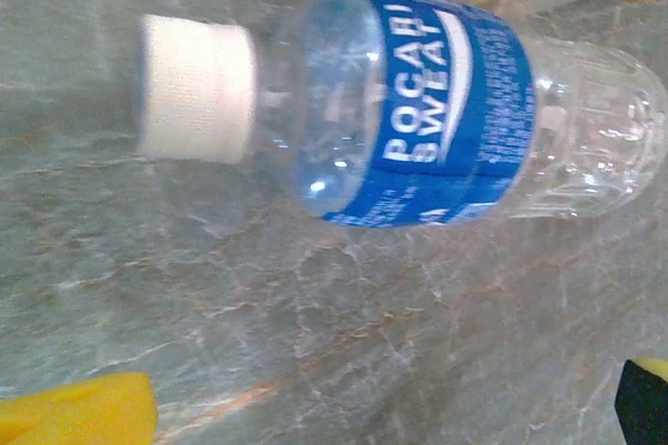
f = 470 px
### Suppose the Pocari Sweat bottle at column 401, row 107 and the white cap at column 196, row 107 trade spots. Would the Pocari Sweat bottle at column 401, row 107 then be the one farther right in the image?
no

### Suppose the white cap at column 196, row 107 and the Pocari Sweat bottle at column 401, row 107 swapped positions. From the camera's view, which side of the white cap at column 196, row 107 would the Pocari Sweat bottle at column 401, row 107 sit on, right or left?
left

